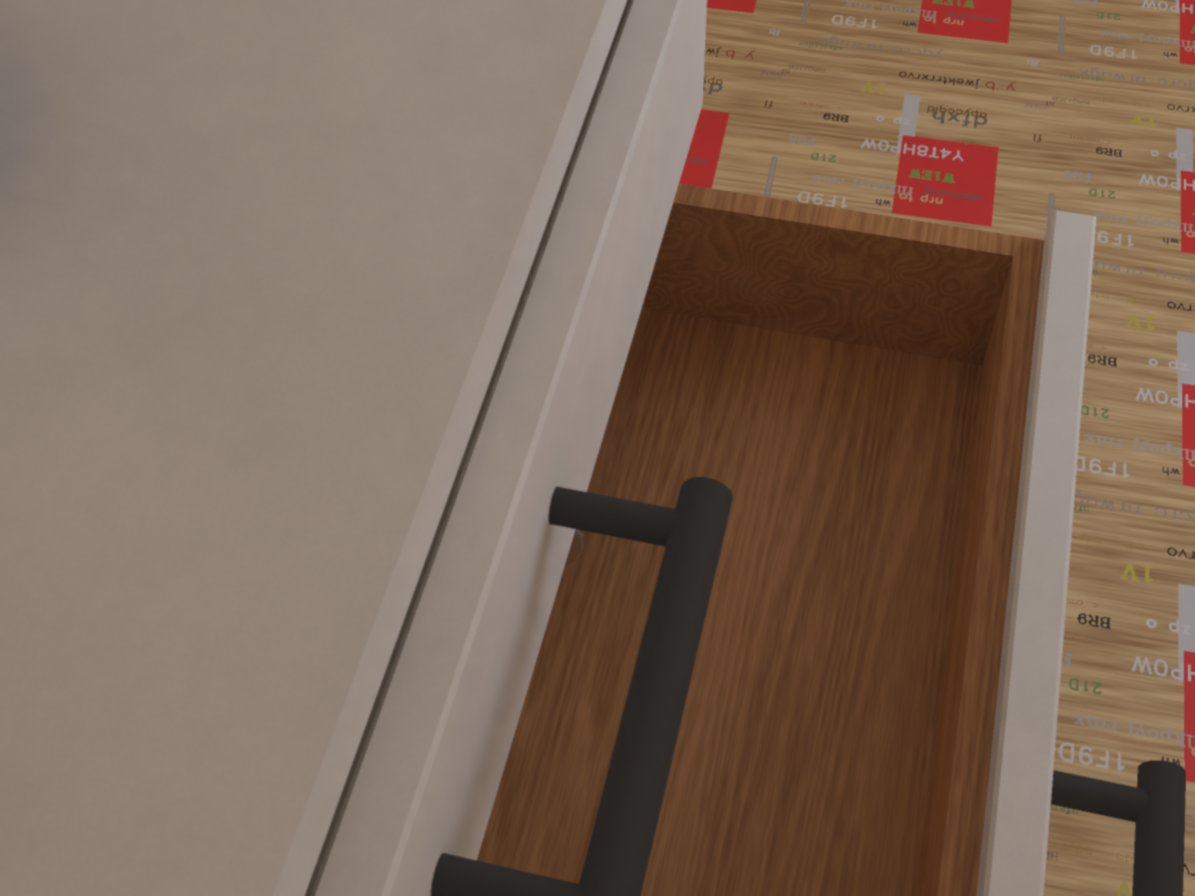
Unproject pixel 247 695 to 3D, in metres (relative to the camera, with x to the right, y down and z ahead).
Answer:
(-0.054, 0.038, 0.241)

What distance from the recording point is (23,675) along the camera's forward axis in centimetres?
24.4

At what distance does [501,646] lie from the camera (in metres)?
0.29

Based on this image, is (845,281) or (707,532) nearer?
(707,532)

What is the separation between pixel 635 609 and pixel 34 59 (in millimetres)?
207

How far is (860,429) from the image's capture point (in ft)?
1.52

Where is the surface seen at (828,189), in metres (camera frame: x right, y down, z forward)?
(0.131, -0.147, 0.883)

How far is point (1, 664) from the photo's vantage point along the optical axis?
0.804ft

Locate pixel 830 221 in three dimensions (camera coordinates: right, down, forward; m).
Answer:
(0.067, -0.065, 0.446)

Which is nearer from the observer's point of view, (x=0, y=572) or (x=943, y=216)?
(x=0, y=572)

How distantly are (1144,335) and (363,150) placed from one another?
60.5 cm

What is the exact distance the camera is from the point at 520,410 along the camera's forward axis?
29.4 centimetres

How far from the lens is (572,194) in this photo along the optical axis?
1.073 feet

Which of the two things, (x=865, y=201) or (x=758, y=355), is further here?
(x=865, y=201)

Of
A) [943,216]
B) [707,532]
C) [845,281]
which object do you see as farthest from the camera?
[943,216]

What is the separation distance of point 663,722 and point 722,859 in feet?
0.38

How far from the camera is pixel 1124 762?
26.58 inches

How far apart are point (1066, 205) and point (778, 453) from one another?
483mm

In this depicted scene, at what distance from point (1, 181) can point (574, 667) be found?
0.19m

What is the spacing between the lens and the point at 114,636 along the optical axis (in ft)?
0.81

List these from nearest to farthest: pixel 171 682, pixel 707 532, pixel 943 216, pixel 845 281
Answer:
pixel 171 682
pixel 707 532
pixel 845 281
pixel 943 216

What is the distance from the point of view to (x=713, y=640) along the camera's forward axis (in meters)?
0.42

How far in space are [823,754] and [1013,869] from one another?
0.09 metres
